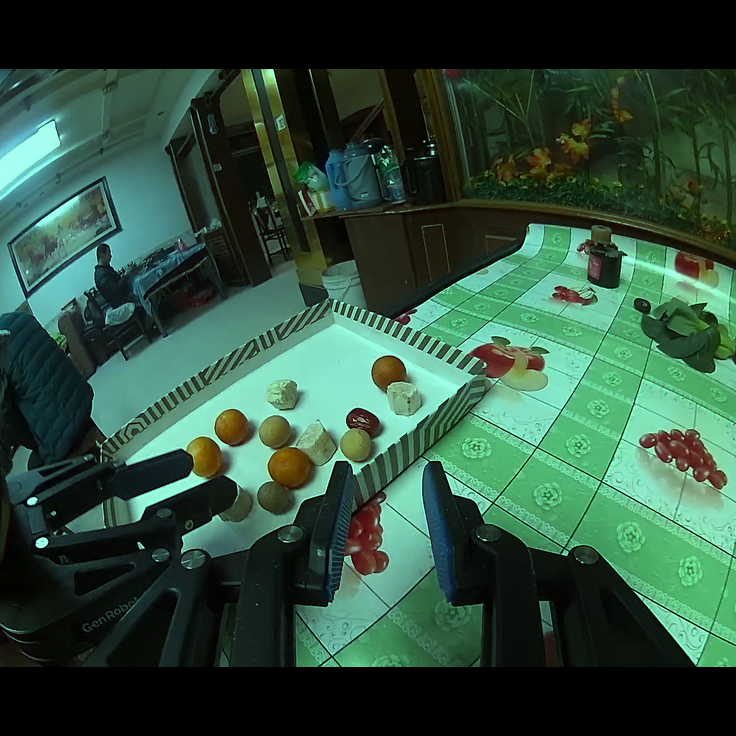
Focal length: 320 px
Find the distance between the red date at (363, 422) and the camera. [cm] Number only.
25
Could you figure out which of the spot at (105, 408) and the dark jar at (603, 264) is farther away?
spot at (105, 408)
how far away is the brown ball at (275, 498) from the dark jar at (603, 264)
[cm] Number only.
52
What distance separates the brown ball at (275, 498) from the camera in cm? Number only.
21
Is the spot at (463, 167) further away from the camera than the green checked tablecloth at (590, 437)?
Yes.
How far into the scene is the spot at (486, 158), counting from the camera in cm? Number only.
115
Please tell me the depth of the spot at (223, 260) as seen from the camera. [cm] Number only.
358
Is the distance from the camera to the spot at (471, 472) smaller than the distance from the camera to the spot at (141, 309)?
Yes.
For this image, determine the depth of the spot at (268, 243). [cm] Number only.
421
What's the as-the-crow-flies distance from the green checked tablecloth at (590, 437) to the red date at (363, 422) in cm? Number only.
18
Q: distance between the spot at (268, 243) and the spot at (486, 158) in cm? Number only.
369
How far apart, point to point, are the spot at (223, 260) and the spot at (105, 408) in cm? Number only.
222
